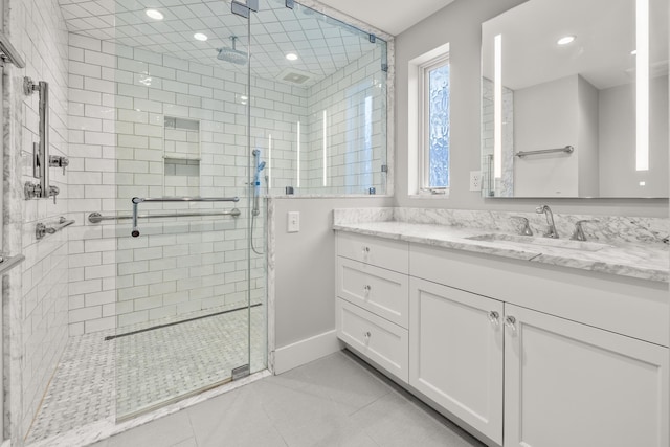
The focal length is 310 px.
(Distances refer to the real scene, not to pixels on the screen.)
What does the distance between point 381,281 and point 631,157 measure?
1252 mm

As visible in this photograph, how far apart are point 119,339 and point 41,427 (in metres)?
0.47

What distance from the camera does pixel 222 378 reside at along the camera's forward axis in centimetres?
183

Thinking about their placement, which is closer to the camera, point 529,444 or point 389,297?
point 529,444

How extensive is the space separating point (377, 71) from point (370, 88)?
0.53ft

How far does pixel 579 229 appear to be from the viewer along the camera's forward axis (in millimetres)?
1474

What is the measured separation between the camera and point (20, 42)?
1.30 meters

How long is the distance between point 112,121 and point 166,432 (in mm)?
2153

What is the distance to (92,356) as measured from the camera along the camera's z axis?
2113 millimetres

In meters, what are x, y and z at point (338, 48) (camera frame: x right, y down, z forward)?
(0.03, -1.27, 2.29)

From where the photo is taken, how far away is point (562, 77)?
5.07ft

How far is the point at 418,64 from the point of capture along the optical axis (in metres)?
2.37

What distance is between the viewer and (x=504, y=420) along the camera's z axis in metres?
1.19

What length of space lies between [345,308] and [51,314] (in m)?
1.77

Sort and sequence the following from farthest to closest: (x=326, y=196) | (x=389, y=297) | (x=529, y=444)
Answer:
(x=326, y=196), (x=389, y=297), (x=529, y=444)

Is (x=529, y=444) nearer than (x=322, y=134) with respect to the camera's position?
Yes

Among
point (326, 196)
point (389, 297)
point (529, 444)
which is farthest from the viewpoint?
point (326, 196)

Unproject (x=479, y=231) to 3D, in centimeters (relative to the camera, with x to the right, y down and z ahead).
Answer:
(84, 5, 181)

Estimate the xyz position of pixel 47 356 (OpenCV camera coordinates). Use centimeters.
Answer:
(-161, 75, 176)

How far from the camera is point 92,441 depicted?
53.8 inches

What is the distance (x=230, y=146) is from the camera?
6.27 feet

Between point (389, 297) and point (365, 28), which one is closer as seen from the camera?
point (389, 297)

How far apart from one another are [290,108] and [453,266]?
1526mm
